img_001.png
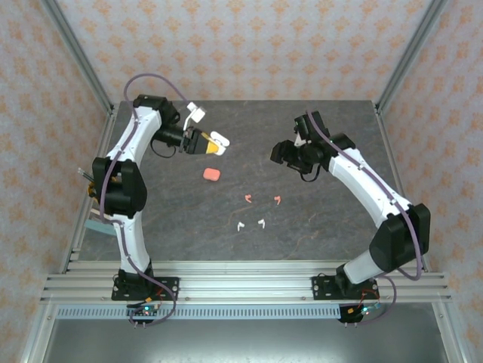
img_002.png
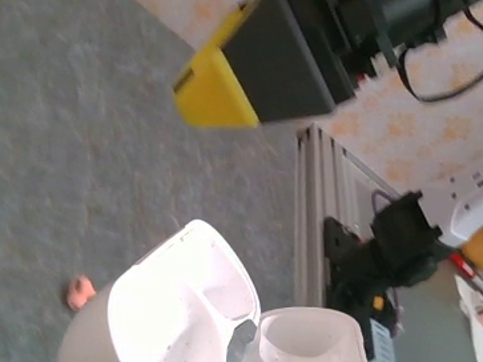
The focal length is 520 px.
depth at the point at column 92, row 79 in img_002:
55 centimeters
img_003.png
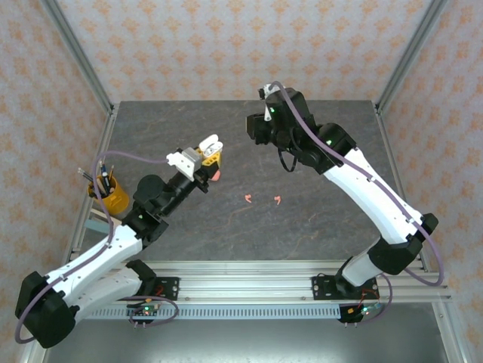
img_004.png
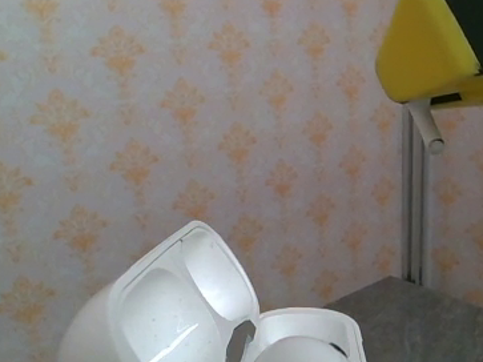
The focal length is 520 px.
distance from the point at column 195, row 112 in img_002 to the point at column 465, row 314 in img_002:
77 centimeters
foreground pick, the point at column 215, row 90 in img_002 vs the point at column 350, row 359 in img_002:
the point at column 350, row 359 in img_002
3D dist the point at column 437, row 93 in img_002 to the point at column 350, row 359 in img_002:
82 centimeters
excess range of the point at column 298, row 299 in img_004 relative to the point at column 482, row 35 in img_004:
67 centimeters
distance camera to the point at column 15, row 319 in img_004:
57 centimeters
